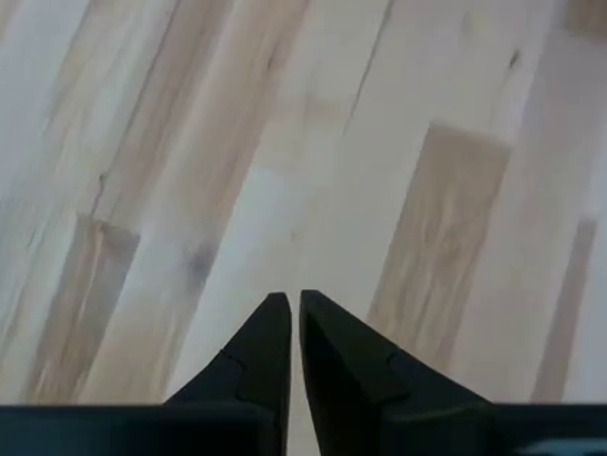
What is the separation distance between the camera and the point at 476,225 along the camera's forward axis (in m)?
0.264

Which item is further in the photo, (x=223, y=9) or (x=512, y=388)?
(x=223, y=9)

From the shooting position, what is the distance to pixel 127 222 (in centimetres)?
25.7

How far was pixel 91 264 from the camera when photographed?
0.829 feet

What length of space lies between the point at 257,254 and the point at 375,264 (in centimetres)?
6.4

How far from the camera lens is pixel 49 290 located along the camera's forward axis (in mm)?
249

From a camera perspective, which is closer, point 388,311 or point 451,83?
point 388,311

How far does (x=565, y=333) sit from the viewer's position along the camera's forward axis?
0.257m

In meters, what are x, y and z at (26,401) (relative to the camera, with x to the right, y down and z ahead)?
(-0.152, 0.096, 0.240)

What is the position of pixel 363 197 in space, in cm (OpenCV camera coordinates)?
(3.2, -1.7, 26.5)

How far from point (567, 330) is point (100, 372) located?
0.248 meters

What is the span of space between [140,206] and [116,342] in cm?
7.7

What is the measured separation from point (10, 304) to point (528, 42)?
13.01 inches

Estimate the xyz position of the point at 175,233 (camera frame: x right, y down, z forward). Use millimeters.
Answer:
(-73, 3, 257)

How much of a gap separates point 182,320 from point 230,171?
8.7 cm

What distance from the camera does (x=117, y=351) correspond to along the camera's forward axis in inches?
9.69

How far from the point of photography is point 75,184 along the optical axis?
0.259 m

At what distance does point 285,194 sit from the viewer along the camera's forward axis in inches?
10.36

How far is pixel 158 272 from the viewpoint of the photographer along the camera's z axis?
254 mm

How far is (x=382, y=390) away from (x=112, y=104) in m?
0.258

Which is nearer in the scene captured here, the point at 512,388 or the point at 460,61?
the point at 512,388
